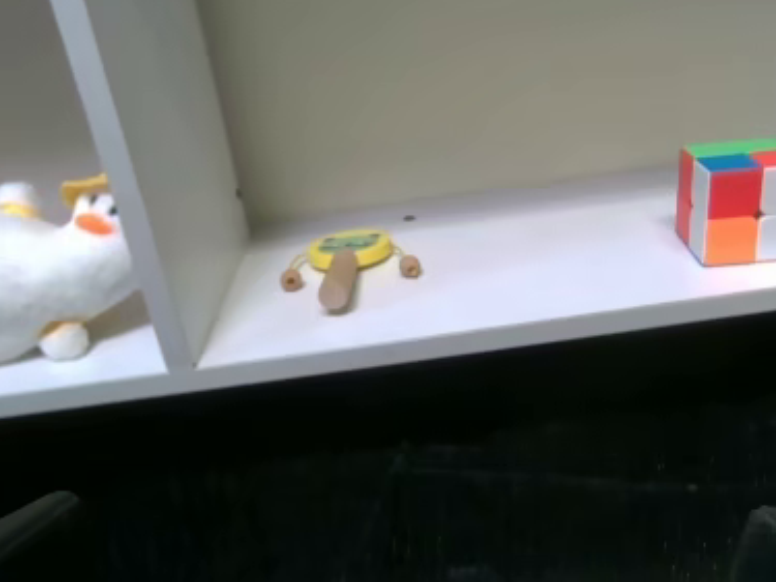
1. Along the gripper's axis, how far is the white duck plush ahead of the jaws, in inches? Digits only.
7.7
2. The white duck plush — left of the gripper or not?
Yes
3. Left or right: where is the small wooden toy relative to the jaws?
left
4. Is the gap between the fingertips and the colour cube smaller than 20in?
Yes
